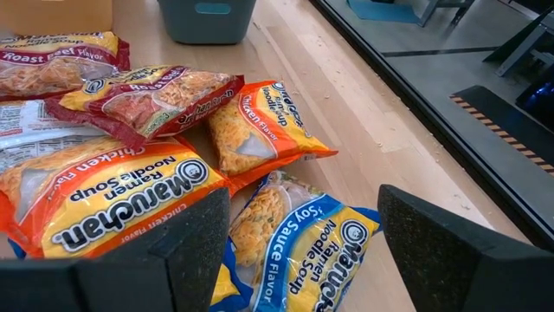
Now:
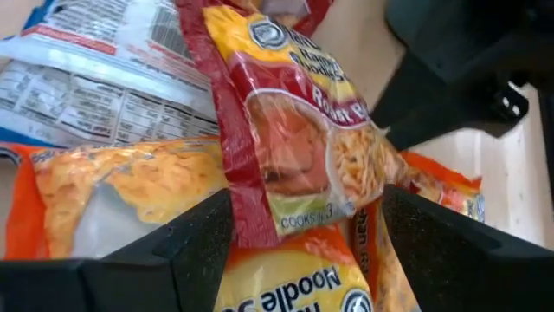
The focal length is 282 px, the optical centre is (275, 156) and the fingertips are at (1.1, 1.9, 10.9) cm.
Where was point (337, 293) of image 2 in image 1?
[172, 165]
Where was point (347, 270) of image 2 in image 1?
[182, 154]
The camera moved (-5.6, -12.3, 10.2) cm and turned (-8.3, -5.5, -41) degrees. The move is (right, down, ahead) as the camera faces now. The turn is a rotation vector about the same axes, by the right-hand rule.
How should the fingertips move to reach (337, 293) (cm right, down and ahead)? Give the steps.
In image 1: (172, 165)
Lens distortion: small
Without the rotation = (172, 165) rotated by (8.3, 5.5, 41) degrees = (231, 67)
Parallax in y = 67 - 293 = -226 px
Pixels from centre = 67 - 156 = -89 px
Depth = (focal length * move down - pixels from centre * move ahead) / parallax = (282 * (-12.3) - (-89) * 10.2) / (-226) = (-3468.6 - (-907.8)) / (-226) = -2560.8 / (-226) = 11.3 cm
Right of the camera = (x - centre x) * depth / focal length = (337 - 275) * 11.3 / 282 = 2.5 cm
Down from the camera = (y - centre y) * depth / focal length = (293 - 156) * 11.3 / 282 = 5.5 cm
From the fingertips = (right, down, depth) - fingertips = (2.5, 5.5, 11.3) - (1.1, 1.9, 10.9) = (1.4, 3.6, 0.4) cm
Would closing now pinch that exact spot? no
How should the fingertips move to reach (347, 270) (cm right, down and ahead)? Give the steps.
In image 1: (182, 154)
Lens distortion: small
Without the rotation = (182, 154) rotated by (8.3, 5.5, 41) degrees = (245, 65)
Parallax in y = 65 - 270 = -205 px
Pixels from centre = 65 - 156 = -91 px
Depth = (focal length * move down - pixels from centre * move ahead) / parallax = (282 * (-12.3) - (-91) * 10.2) / (-205) = (-3468.6 - (-928.2)) / (-205) = -2540.4 / (-205) = 12.4 cm
Right of the camera = (x - centre x) * depth / focal length = (347 - 275) * 12.4 / 282 = 3.2 cm
Down from the camera = (y - centre y) * depth / focal length = (270 - 156) * 12.4 / 282 = 5.0 cm
From the fingertips = (right, down, depth) - fingertips = (3.2, 5.0, 12.4) - (1.1, 1.9, 10.9) = (2.1, 3.1, 1.5) cm
Would closing now pinch that exact spot? no
